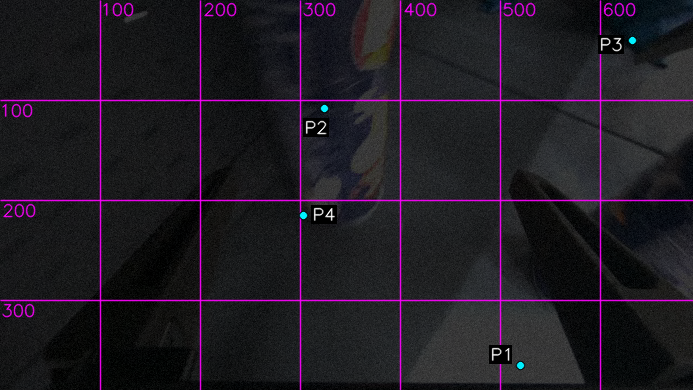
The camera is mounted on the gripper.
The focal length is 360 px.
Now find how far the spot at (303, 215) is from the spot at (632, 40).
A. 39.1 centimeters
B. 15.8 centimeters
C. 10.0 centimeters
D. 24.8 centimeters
A
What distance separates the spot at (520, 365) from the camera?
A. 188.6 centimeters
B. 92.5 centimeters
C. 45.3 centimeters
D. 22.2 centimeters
D
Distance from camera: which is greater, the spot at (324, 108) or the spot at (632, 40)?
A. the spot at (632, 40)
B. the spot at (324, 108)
A
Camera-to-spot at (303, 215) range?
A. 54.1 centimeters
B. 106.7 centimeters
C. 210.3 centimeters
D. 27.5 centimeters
D
